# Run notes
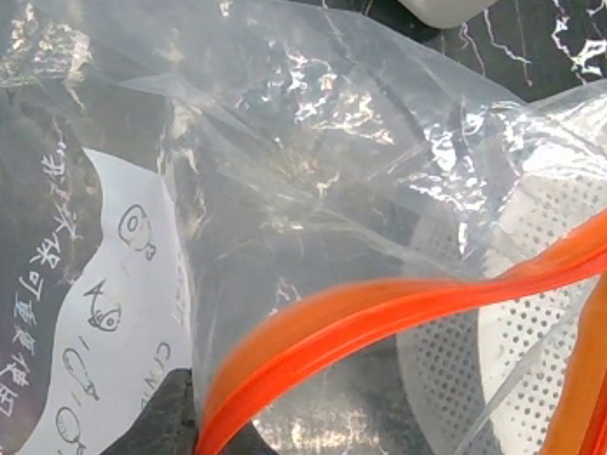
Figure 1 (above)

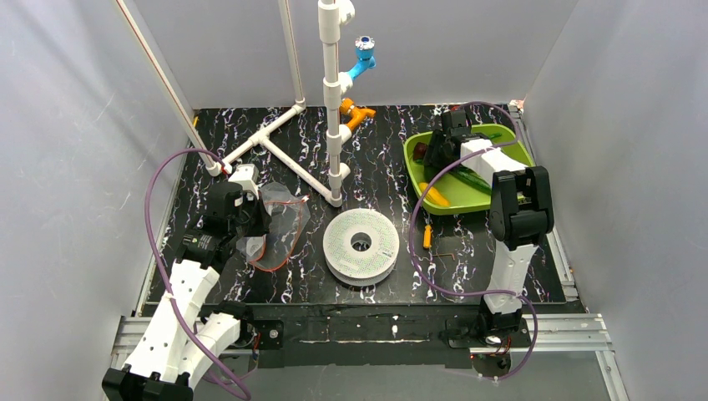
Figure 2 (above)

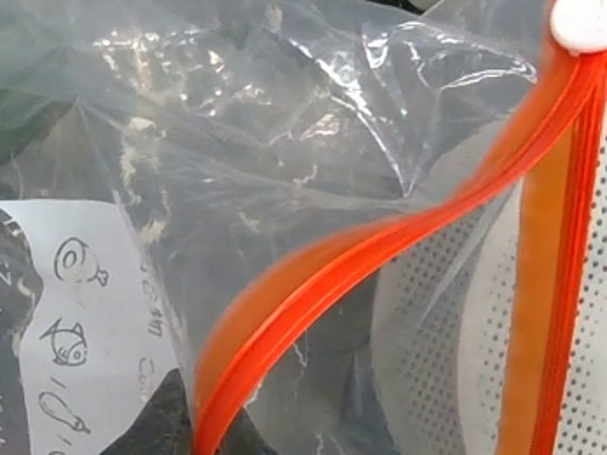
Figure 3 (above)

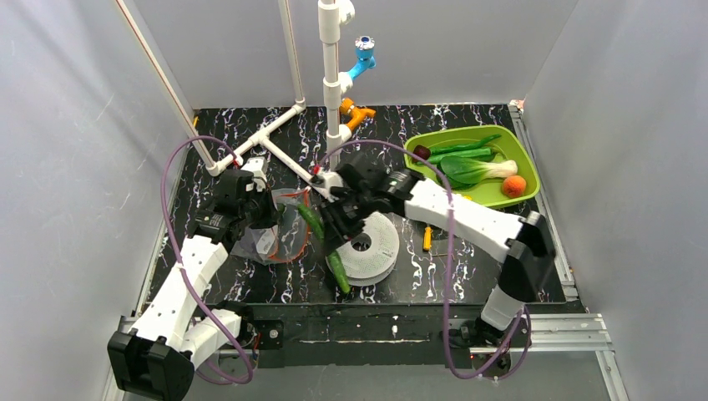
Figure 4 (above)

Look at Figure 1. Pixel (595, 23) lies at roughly 15 inches from the camera.
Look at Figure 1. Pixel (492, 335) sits 11 inches from the camera.
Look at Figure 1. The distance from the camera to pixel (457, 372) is 11 inches.
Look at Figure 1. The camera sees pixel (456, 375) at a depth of 11 inches.
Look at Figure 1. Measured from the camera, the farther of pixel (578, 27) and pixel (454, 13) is pixel (578, 27).
